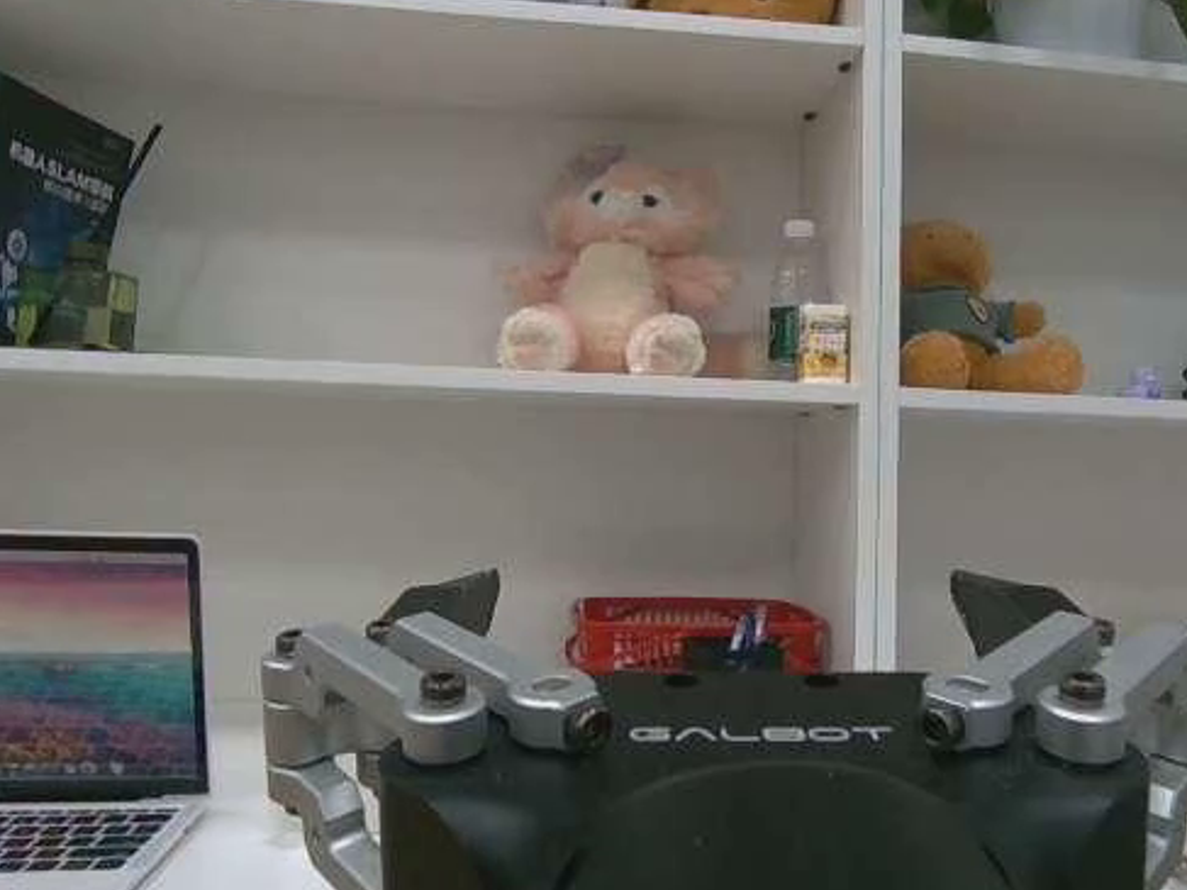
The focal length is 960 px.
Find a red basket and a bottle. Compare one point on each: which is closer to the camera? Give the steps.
Red basket: pixel (625, 632), depth ≈ 89.2 cm
Bottle: pixel (798, 276), depth ≈ 98.9 cm
Depths: 89.2 < 98.9
Closer: red basket
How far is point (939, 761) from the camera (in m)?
0.12
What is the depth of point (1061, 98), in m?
1.01
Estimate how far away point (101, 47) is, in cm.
96.3
